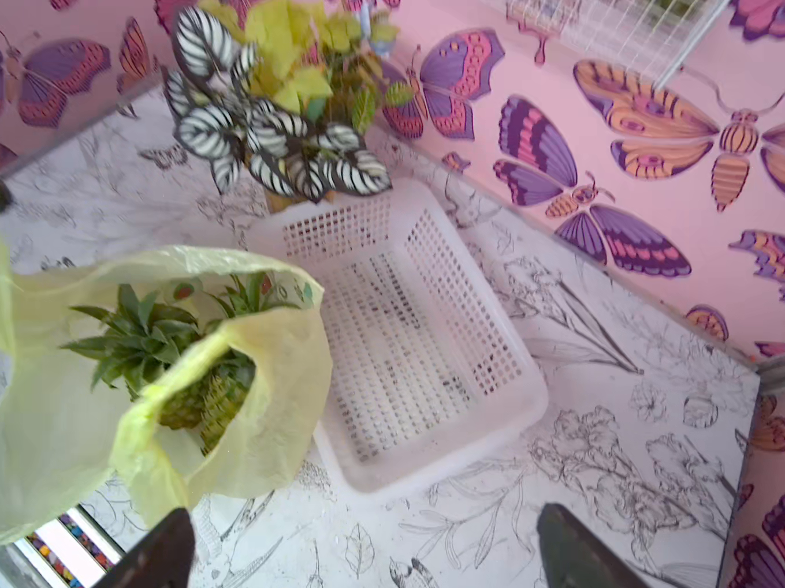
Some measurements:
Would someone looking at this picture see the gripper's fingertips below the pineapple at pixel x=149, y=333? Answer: yes
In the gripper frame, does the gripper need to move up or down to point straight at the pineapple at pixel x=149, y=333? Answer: down
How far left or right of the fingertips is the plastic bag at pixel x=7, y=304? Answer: 20.7 cm to the left
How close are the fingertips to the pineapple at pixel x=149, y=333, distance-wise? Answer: ~30.8 cm
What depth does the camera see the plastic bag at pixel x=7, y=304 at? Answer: ~22.3 cm
